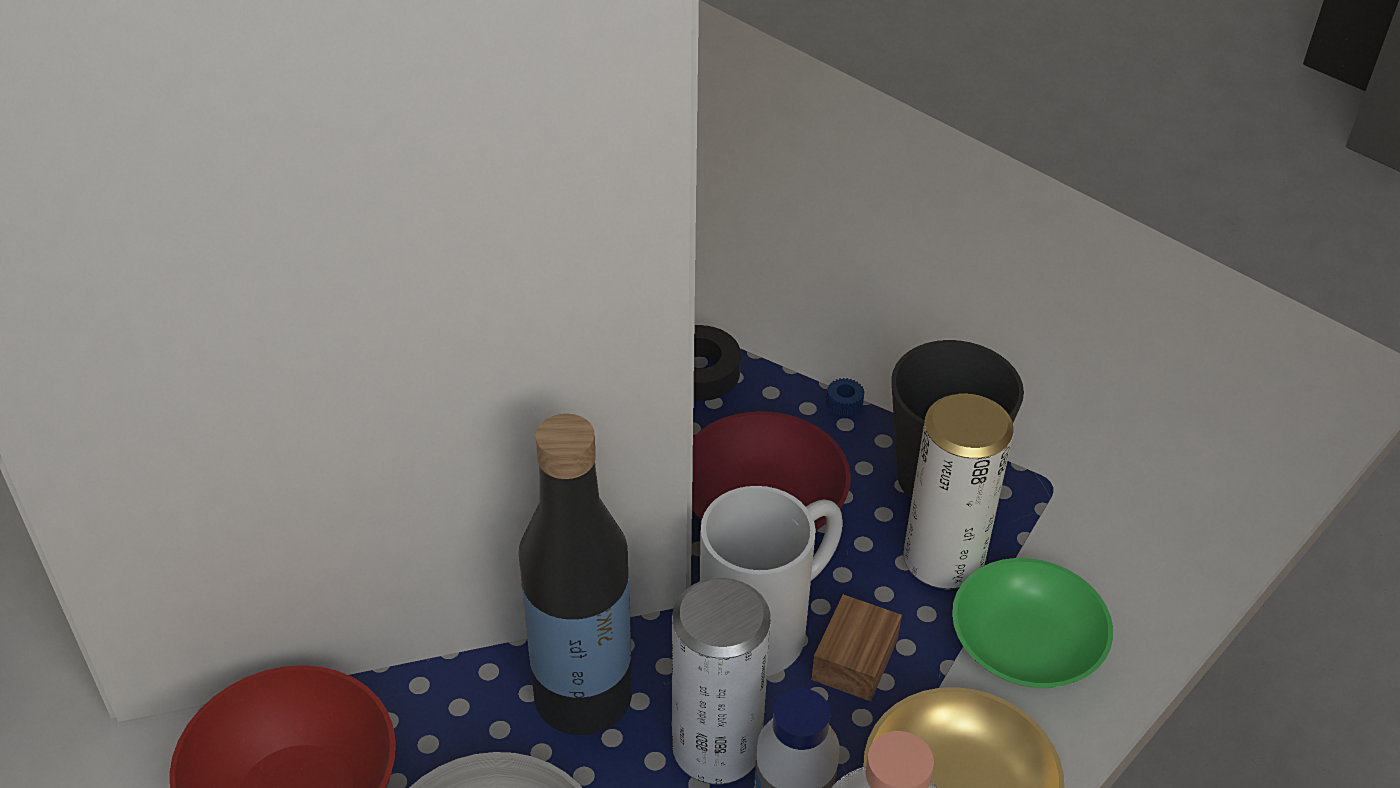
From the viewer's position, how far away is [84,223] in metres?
0.72

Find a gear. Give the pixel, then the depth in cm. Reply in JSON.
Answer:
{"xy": [839, 395], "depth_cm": 114.9}

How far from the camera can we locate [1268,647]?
2.11m

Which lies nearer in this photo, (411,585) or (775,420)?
(411,585)

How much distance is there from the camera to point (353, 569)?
0.93 metres

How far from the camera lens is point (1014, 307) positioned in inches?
48.72

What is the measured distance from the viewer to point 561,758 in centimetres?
95.3

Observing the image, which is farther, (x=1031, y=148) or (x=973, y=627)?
(x=1031, y=148)

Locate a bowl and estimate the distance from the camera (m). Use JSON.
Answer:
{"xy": [768, 460], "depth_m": 1.114}

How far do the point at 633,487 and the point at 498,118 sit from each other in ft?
0.91

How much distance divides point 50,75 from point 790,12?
261.2 cm

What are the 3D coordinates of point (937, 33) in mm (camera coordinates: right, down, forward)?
(459, -697, 3115)

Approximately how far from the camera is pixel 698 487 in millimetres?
1086

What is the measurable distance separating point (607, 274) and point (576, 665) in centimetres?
23.6

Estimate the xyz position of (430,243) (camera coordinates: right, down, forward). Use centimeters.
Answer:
(-12.9, -7.2, 77.4)

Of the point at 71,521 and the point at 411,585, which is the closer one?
the point at 71,521

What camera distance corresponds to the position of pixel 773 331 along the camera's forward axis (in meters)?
1.22

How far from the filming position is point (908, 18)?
10.339ft

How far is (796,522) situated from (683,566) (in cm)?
8.2
